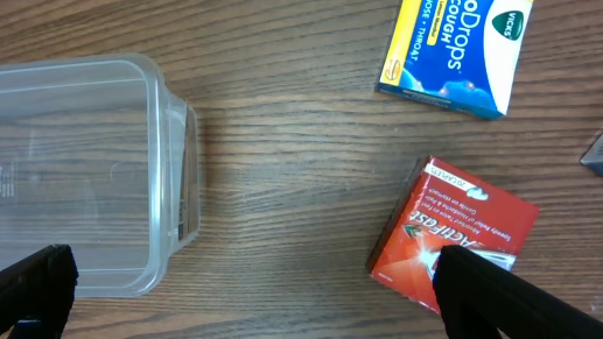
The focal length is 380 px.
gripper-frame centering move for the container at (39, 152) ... 187 mm left, 86 mm down.
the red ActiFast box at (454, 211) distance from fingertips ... 191 mm.
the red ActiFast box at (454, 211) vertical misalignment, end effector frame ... 74 mm down.
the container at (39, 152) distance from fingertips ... 301 mm.
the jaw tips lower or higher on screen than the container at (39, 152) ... Lower.
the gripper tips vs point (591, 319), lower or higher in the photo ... Higher.
